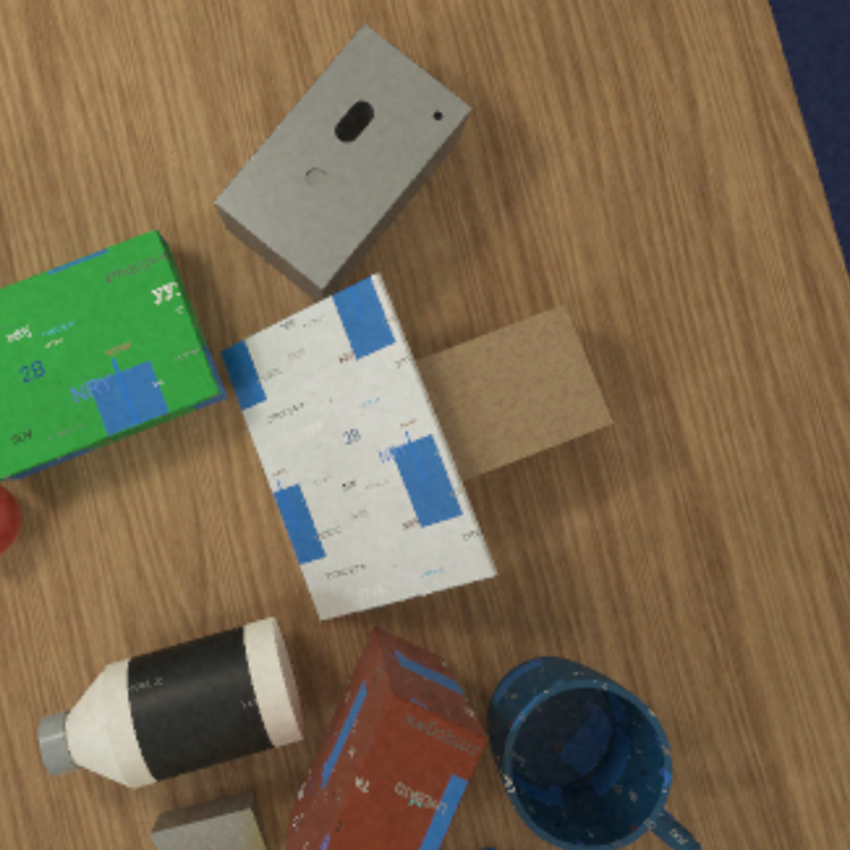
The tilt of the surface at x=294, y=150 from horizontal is 0°.
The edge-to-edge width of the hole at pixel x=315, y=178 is 0.4 inches.
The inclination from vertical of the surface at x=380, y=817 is 90°.
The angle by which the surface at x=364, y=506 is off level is 38°.
